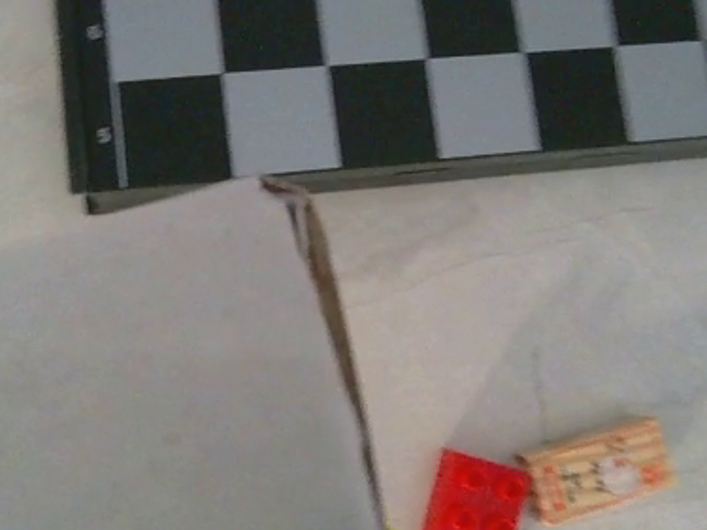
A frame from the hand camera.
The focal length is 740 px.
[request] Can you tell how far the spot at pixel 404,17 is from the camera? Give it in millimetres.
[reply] Roughly 291 millimetres.
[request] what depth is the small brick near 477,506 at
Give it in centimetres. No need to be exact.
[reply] Roughly 30 centimetres.
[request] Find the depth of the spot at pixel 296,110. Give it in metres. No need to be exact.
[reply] Roughly 0.28 metres.
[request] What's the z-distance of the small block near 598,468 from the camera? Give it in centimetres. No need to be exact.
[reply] Roughly 31 centimetres.
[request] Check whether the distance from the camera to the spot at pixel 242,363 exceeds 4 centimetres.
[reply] Yes.
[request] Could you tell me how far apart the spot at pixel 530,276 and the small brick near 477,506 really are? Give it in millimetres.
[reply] Roughly 101 millimetres.
